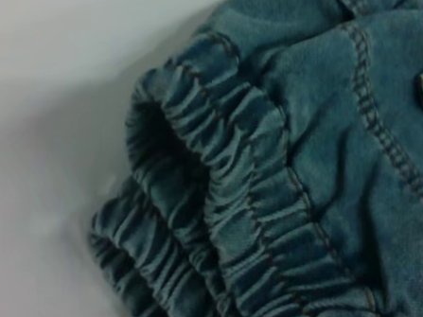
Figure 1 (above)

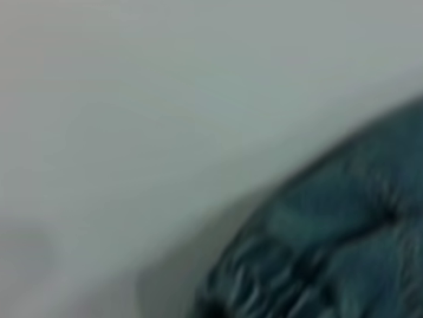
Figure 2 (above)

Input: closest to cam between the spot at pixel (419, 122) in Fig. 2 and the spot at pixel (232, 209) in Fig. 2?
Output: spot at pixel (232, 209) in Fig. 2
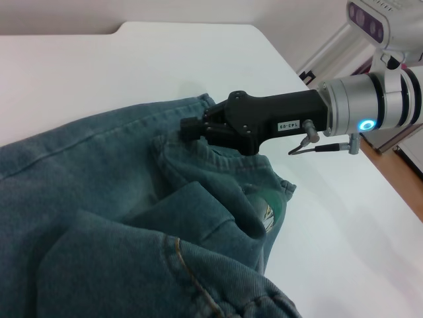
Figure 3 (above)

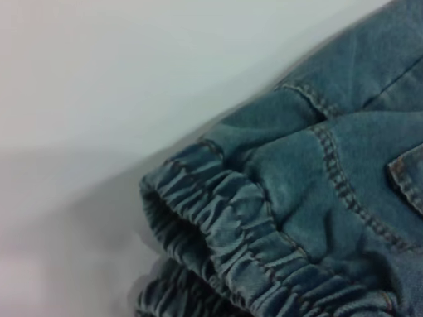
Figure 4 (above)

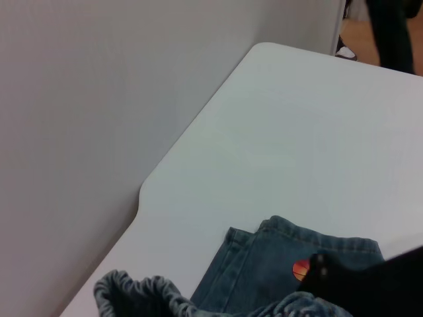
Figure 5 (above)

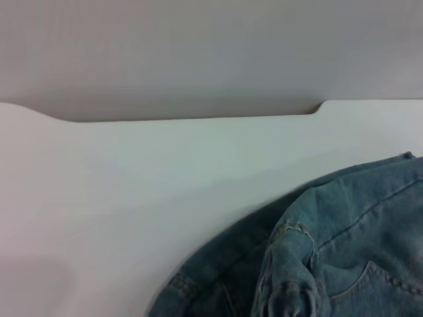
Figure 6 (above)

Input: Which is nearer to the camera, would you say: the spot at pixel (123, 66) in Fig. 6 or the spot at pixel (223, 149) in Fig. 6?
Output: spot at pixel (123, 66) in Fig. 6
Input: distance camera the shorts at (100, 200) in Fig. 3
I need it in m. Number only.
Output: 0.335
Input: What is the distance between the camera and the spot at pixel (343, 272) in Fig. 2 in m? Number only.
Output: 0.307
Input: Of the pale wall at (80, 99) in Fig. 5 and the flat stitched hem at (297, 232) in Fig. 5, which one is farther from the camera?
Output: flat stitched hem
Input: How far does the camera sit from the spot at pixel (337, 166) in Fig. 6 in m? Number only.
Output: 0.461
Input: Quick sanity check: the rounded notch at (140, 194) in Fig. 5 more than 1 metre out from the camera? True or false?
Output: False
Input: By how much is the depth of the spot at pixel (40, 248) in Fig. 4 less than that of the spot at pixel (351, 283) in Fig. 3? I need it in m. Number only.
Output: 0.254
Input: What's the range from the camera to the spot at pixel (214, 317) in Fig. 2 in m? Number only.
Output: 0.276
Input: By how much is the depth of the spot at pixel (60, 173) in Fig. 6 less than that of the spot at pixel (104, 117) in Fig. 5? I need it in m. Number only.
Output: 0.118
